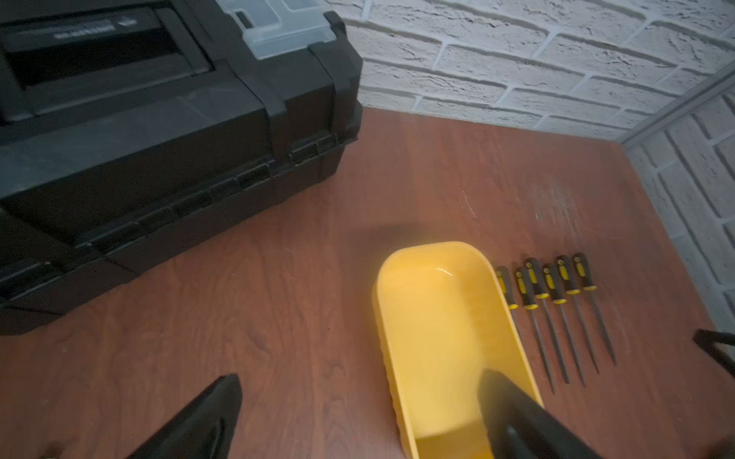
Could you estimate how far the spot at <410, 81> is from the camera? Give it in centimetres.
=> 49.4 centimeters
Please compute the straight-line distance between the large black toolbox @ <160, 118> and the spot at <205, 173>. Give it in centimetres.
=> 5.5 centimeters
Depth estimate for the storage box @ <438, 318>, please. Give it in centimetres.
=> 36.2 centimeters
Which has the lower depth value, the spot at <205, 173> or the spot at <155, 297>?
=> the spot at <205, 173>
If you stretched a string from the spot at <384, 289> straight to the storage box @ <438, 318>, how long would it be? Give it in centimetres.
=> 8.6 centimeters
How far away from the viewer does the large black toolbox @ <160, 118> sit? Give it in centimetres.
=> 18.4 centimeters
